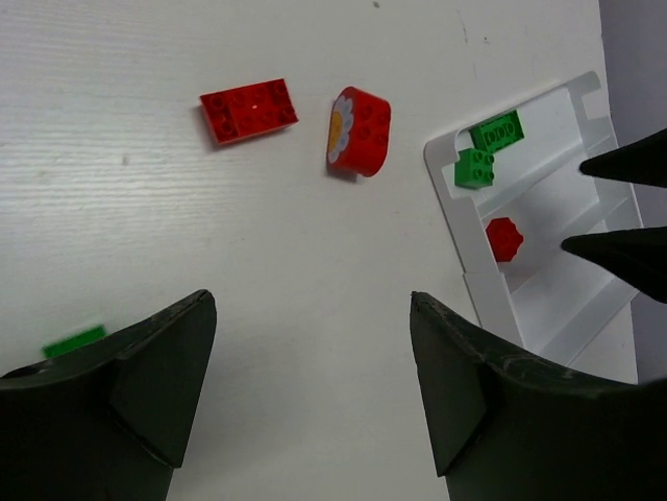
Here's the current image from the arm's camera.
Question: To place a caption next to the green lego seen at (x=494, y=135) inside the gap between the green lego seen at (x=494, y=135) and the gripper, should it sit to the right or left of the green lego seen at (x=494, y=135)?
Answer: Left.

Question: Someone facing the camera is told to glance toward the white tray seen at (x=547, y=302). With 12 o'clock straight ahead, should they glance nearer 9 o'clock or 3 o'clock?
Answer: 9 o'clock.

